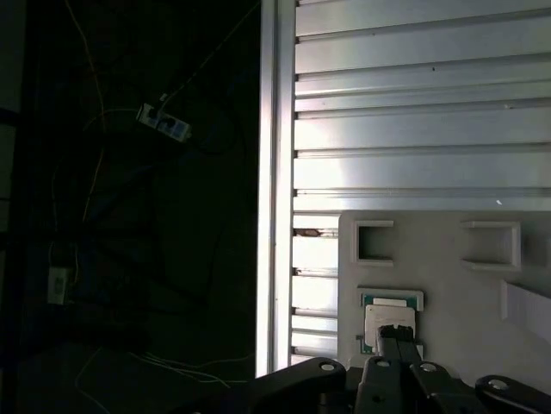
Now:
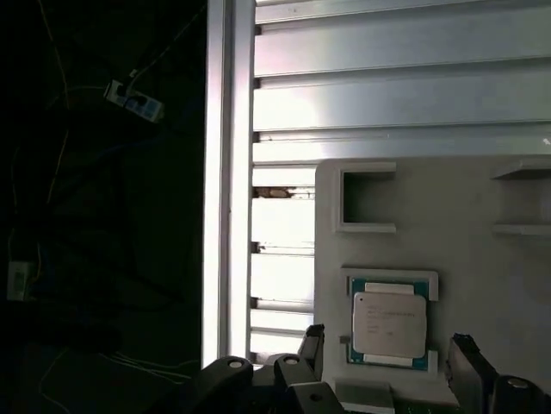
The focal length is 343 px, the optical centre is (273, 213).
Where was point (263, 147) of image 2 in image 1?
[300, 200]
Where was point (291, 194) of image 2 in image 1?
[320, 233]
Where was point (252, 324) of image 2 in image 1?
[293, 326]
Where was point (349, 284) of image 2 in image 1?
[362, 299]
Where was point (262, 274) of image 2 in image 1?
[300, 291]
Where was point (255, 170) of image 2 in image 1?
[295, 216]
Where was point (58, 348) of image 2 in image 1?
[93, 347]
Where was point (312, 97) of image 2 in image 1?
[337, 166]
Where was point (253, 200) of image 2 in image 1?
[293, 237]
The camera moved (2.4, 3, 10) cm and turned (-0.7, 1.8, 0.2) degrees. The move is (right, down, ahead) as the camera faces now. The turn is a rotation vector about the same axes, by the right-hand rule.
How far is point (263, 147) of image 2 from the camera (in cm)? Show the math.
In image 1: (300, 200)
Lens distortion: small
Without the rotation = (300, 200) rotated by (0.7, -1.8, -0.2) degrees = (289, 196)
Shift in y = 196 - 147 = 49 px
Pixels from centre = 196 - 213 = -17 px
Depth = (focal length · move down - pixels from centre · move ahead) / shift = (343 · 3 - (-17) · 10) / 49 = (1029 - (-170)) / 49 = 1199 / 49 = 24.5 cm
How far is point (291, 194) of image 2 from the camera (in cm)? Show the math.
In image 1: (320, 233)
Lens distortion: small
Without the rotation = (320, 233) rotated by (0.7, -1.8, -0.2) degrees = (309, 229)
Shift in y = 229 - 194 = 35 px
Pixels from centre = 229 - 213 = 16 px
Depth = (focal length · move down - pixels from centre · move ahead) / shift = (343 · 3 - 16 · 10) / 35 = (1029 - 160) / 35 = 869 / 35 = 24.8 cm
